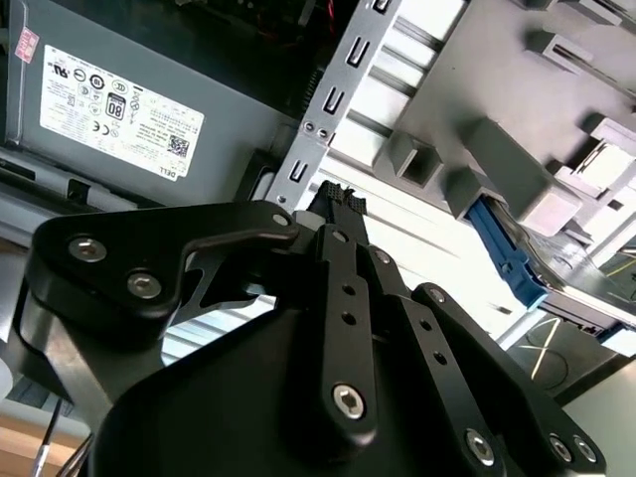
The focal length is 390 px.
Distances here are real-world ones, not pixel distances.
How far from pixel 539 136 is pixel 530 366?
1.634 metres

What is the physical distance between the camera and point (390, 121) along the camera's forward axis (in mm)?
346

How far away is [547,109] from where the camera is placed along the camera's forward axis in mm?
328

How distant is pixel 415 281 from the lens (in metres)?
0.440

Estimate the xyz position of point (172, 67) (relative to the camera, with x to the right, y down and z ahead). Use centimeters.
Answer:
(-6.7, -7.9, 18.2)

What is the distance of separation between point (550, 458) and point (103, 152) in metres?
0.223

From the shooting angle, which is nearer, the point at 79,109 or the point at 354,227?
the point at 354,227

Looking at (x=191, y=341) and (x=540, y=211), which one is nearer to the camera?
(x=540, y=211)

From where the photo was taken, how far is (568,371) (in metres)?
1.695

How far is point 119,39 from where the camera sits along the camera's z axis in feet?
0.580

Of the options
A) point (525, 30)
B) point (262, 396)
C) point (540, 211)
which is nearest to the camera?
point (262, 396)

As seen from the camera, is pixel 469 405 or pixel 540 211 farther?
pixel 540 211

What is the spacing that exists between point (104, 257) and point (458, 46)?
1.046 feet

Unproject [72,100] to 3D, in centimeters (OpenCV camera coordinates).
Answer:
(-12.1, -6.8, 19.3)

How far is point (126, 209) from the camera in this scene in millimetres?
214

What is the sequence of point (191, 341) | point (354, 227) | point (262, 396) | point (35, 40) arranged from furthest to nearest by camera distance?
point (191, 341), point (35, 40), point (354, 227), point (262, 396)

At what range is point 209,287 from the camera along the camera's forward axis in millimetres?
103

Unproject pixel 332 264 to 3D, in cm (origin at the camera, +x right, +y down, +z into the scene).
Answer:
(0.4, 0.7, 10.0)

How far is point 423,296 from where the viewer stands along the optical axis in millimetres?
118

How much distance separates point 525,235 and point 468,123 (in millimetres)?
110

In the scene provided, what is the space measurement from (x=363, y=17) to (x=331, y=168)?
0.221 metres

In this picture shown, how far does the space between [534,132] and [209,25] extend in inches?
10.97

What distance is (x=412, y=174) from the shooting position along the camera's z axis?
0.335 metres
